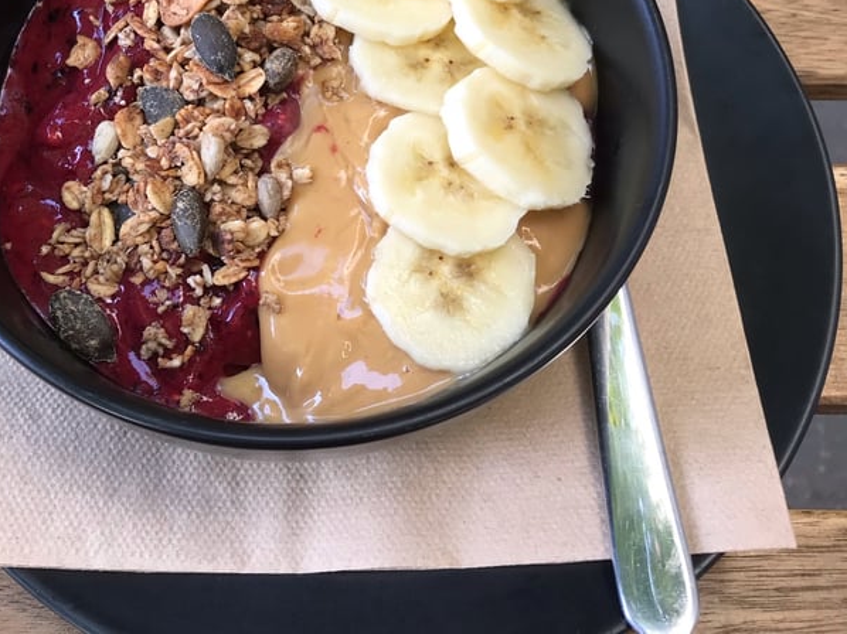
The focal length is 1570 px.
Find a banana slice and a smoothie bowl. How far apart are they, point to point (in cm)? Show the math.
Banana slice: at (451, 300), depth ~ 29.1 cm
Smoothie bowl: at (289, 118), depth ~ 31.0 cm
Gap in the image plane ~ 4.5 cm
Depth gap = 31.0 - 29.1 = 1.9 cm
Distance = sqrt(gap in the image plane**2 + depth gap**2) = sqrt(4.5**2 + 1.9**2) = 4.9 cm
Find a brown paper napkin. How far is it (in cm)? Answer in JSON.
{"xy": [377, 496], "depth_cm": 28.6}
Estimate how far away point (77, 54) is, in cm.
32.1
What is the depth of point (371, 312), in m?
0.292
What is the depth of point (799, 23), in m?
0.355
